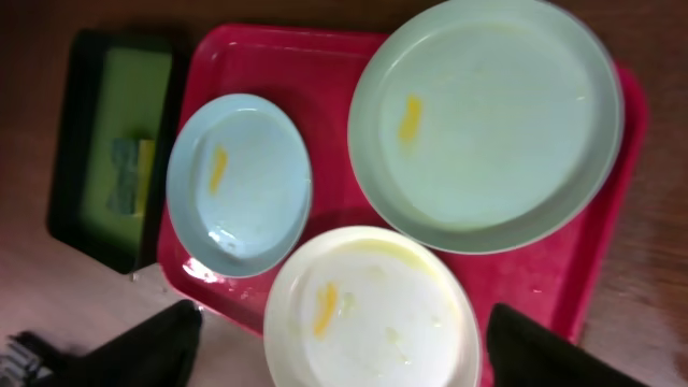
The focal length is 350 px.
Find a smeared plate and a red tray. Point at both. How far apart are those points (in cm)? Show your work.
Smeared plate: at (371, 326), depth ≈ 30.5 cm
Red tray: at (297, 66), depth ≈ 35.0 cm
Difference across the image ≈ 25.4 cm
Depth difference = 35.0 - 30.5 = 4.5 cm
Distance = √(difference across the image² + depth difference²) = √(25.4² + 4.5²) = 25.8 cm
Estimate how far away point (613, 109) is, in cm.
21.9
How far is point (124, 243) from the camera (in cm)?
44.8
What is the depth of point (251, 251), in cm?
36.7
